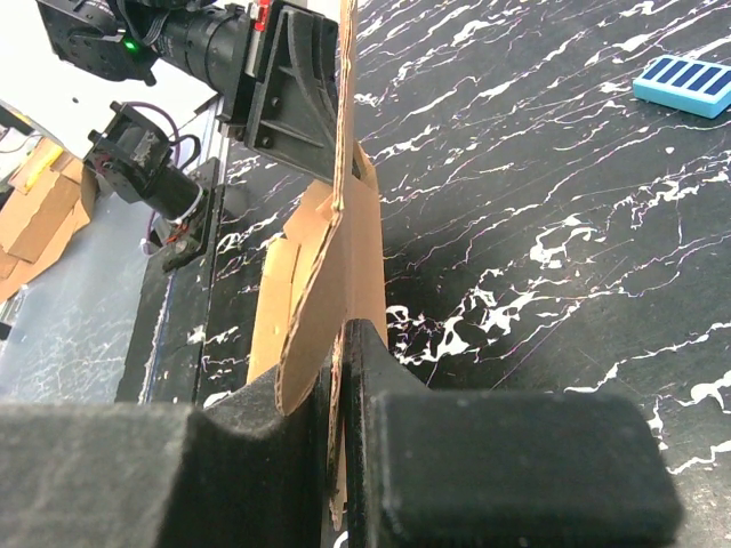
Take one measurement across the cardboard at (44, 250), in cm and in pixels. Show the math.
Actual size ~ 28.5 cm
Opposite edges: (6, 299), (96, 185)
Apparent size = sqrt((96 - 6)**2 + (299 - 185)**2) = 145 px
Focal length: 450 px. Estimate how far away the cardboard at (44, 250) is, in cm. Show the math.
Distance from the camera = focal length * actual size / apparent size = 450 * 28.5 / 145 = 88.4 cm
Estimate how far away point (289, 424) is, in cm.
6.9
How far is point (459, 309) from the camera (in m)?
0.305
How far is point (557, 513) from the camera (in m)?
0.029
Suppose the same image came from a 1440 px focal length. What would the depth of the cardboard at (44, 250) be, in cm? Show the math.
Distance from the camera = focal length * actual size / apparent size = 1440 * 28.5 / 145 = 283.0 cm
